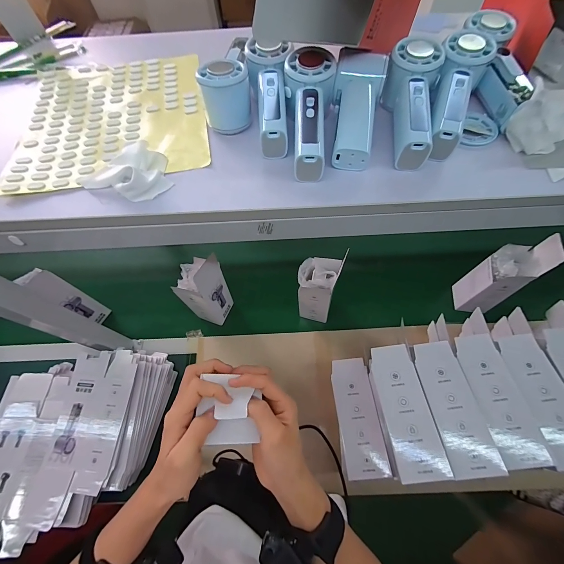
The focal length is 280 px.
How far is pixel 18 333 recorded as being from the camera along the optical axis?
77.3 centimetres

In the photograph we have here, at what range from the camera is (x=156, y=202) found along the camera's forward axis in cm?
30.3

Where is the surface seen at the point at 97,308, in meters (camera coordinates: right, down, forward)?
(-0.479, 0.070, 0.714)

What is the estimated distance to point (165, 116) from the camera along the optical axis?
1.208 ft

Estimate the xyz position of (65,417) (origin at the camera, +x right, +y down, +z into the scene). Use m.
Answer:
(-0.434, 0.272, 0.551)

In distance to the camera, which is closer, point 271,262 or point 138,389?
point 138,389

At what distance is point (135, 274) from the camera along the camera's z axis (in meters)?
0.775

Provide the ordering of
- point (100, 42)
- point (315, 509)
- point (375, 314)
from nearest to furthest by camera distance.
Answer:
point (315, 509) < point (100, 42) < point (375, 314)

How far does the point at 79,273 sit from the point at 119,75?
1.652ft

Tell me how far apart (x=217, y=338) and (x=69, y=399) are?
32.1cm

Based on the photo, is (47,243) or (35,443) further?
(35,443)

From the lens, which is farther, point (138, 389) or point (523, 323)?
point (138, 389)

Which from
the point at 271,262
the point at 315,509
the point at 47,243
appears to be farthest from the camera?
the point at 271,262

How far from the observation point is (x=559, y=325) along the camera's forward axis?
0.507m

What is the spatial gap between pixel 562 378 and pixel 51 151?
807 mm

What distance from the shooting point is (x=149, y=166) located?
0.319 metres

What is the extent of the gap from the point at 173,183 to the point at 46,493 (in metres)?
0.598

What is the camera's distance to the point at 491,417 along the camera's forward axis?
1.367ft

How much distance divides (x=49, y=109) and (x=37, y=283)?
0.330 m

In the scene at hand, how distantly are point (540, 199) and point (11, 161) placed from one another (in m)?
0.607

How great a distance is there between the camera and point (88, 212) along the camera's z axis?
0.972 feet

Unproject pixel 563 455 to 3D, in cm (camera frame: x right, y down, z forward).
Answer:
(39.4, 24.3, 38.5)

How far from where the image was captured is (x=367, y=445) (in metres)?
0.465
